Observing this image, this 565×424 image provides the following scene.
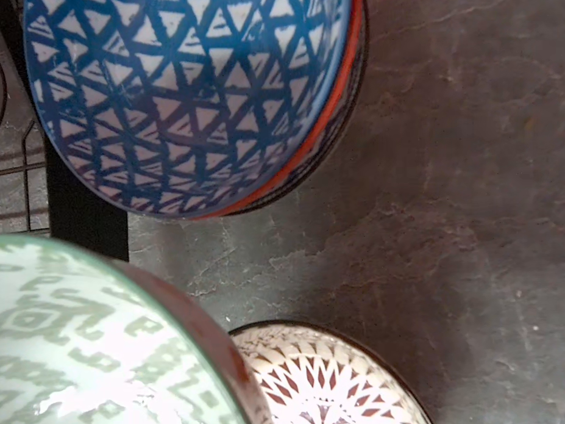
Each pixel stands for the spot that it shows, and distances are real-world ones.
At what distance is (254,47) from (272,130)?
3.5cm

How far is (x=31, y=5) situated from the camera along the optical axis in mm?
148

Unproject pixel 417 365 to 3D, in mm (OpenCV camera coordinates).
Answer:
(61, 66, 186)

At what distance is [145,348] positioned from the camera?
123mm

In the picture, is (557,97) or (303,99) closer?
(303,99)

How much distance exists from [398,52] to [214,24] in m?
0.084

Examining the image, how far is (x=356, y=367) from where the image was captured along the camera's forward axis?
6.76 inches

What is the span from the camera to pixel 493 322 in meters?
0.176

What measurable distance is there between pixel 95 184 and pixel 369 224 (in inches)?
4.70

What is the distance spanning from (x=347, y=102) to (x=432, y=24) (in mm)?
84

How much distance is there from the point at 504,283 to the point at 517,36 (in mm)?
96

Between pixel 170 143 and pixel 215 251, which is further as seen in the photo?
pixel 215 251

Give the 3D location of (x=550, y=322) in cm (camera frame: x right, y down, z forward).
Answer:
(10.9, 4.3, 16.9)

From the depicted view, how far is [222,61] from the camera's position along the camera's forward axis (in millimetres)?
176

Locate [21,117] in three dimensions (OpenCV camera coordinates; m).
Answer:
(-0.158, -0.053, 0.248)

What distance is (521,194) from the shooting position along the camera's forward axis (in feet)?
0.573

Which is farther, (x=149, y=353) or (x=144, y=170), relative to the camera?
(x=144, y=170)

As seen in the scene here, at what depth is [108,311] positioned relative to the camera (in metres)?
0.120

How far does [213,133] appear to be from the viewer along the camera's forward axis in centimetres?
17.4

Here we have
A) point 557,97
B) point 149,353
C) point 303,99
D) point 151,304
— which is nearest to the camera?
point 151,304

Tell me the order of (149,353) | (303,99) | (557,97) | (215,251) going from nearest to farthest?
1. (149,353)
2. (303,99)
3. (557,97)
4. (215,251)

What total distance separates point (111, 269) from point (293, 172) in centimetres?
6.9

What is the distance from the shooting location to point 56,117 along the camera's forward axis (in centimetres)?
14.9
